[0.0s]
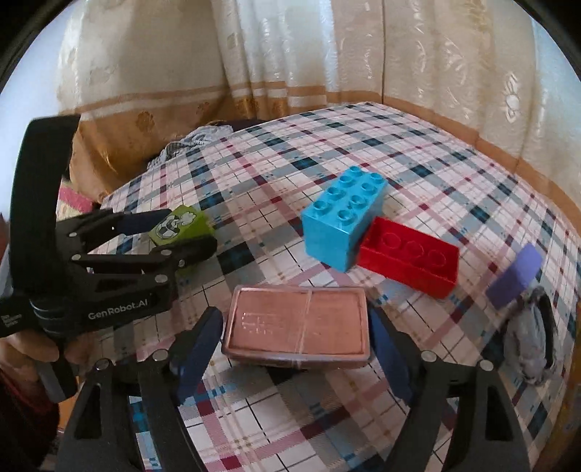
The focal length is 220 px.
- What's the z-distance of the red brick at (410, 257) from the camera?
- Roughly 0.119 meters from the viewpoint.
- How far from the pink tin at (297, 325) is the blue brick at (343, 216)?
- Roughly 0.063 meters in a straight line.
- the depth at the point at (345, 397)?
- Maybe 0.094 meters.
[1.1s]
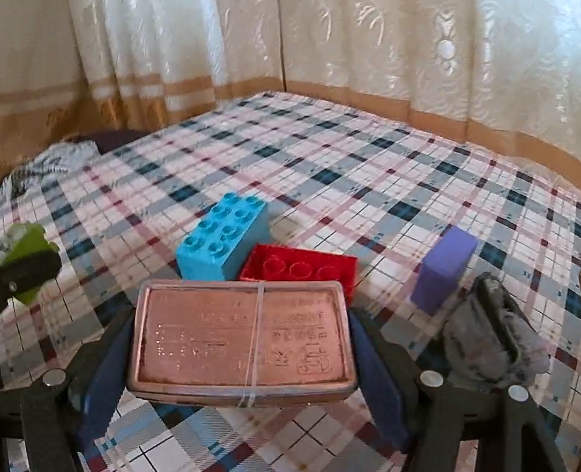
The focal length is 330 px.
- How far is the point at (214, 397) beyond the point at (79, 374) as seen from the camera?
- About 0.021 meters further away.
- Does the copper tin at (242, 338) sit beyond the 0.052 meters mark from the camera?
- yes
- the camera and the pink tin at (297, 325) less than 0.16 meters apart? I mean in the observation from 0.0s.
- yes
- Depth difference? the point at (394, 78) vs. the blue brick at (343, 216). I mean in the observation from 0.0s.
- Roughly 0.191 meters.
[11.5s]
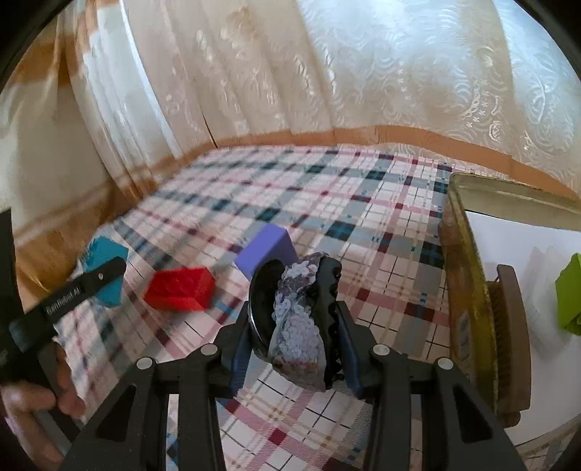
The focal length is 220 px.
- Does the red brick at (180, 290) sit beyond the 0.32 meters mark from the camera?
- no
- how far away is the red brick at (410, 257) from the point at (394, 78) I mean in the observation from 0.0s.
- I'd say 0.422 meters.
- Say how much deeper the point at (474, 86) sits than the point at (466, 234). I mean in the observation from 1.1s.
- Estimated 0.138 meters.
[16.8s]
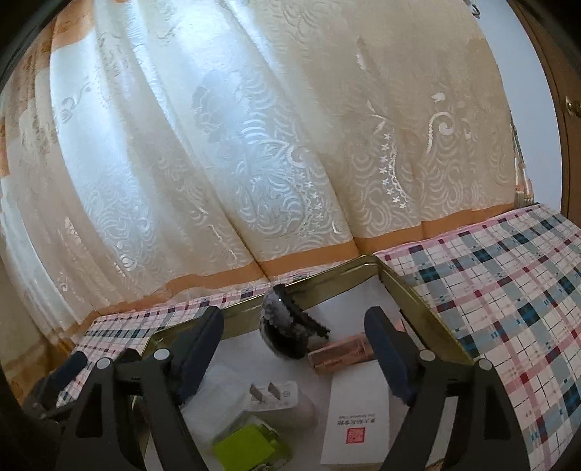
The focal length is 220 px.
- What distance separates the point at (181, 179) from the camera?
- The camera is 0.259 meters from the point at (181, 179).
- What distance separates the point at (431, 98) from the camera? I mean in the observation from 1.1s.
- It's roughly 0.364 meters from the lens.
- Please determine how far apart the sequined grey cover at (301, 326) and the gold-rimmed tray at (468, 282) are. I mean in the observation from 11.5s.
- Best guess: 0.091 meters.
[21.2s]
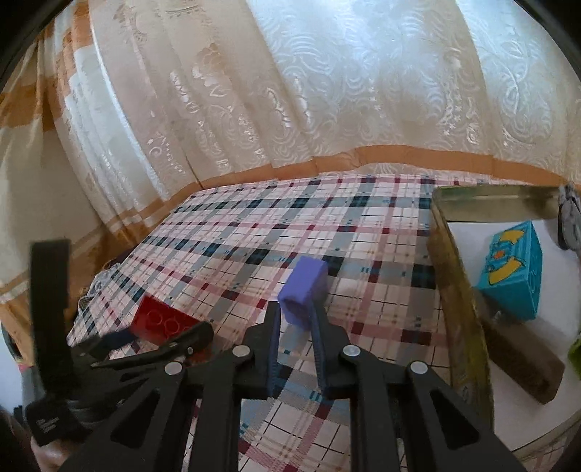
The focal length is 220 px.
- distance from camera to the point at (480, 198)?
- The point at (480, 198) sits about 0.142 meters away.
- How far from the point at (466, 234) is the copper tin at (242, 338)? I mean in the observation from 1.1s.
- Roughly 0.144 meters in a straight line.
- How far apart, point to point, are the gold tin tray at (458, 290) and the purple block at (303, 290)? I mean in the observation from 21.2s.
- It comes to 0.093 meters.
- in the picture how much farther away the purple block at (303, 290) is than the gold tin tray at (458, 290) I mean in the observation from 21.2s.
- Approximately 0.042 meters.
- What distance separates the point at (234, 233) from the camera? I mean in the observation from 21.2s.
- It's 0.300 meters away.
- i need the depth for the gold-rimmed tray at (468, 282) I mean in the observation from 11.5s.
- Its depth is about 0.091 meters.
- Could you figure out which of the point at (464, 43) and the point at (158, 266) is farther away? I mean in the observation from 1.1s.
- That's the point at (464, 43).
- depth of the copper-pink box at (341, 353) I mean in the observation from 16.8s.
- Around 0.144 meters.
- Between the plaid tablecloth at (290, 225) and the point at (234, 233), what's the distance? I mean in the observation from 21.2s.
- roughly 0.084 meters
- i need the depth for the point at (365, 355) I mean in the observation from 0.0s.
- Around 0.090 meters.
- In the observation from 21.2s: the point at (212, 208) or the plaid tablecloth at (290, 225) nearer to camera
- That would be the plaid tablecloth at (290, 225).
